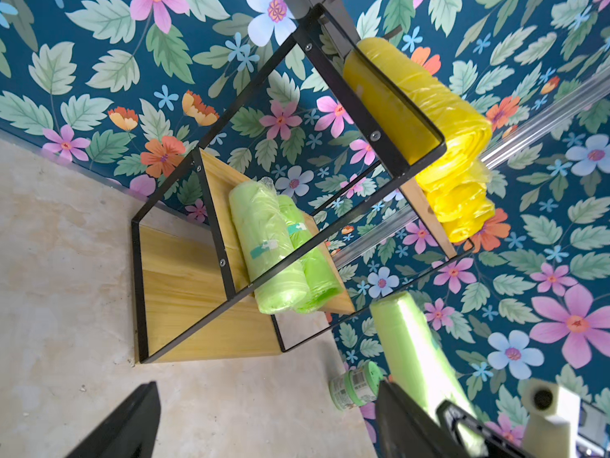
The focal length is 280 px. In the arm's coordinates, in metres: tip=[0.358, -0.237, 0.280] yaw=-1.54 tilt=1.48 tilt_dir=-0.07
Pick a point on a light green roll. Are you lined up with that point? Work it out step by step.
Light green roll: at (260, 225)
Where the gripper would land if lowered vertically: below the picture
Gap right in the picture ≈ 0.030 m
Gap up in the picture ≈ 0.197 m
Picture right, in the arm's axes = (cos(yaw), sin(yaw)) = (cos(-1.54), sin(-1.54)) = (0.031, -1.000)
Picture up, in the arm's axes = (-sin(yaw), cos(yaw)) = (1.000, 0.031)
Move = gap right · picture right + gap up · picture up = 0.030 · (0.031, -1.000) + 0.197 · (1.000, 0.031) = (0.198, -0.024) m
Target = tip + move = (0.358, -0.237) + (0.198, -0.024) = (0.556, -0.261) m
Length of the move = √(0.198² + (-0.024)²) = 0.199 m
Lined up (within 0.02 m)? 0.199 ≥ 0.02, so no
